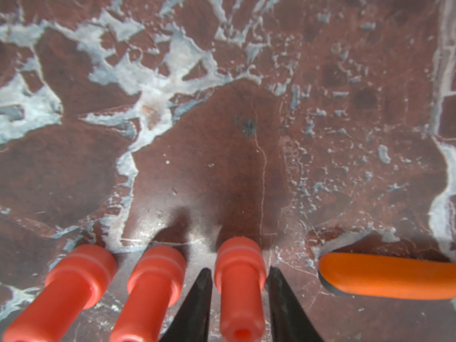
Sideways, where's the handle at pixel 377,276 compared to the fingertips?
Right by 6.8 cm
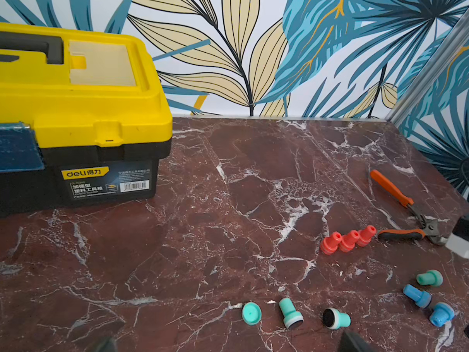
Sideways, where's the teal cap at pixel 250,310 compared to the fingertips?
Right by 3.1 cm
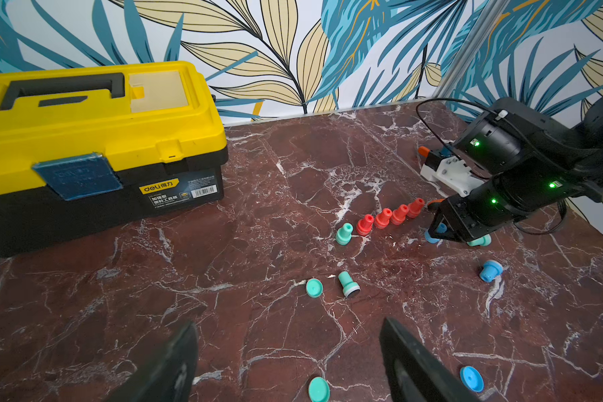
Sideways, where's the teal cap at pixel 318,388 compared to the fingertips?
Right by 3.6 cm
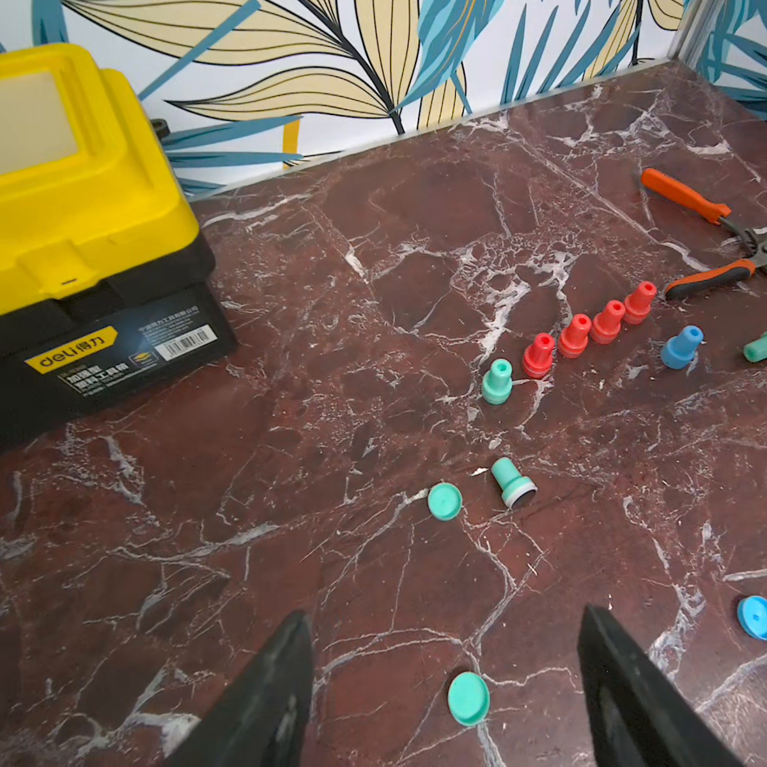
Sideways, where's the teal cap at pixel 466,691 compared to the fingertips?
Right by 1.3 cm
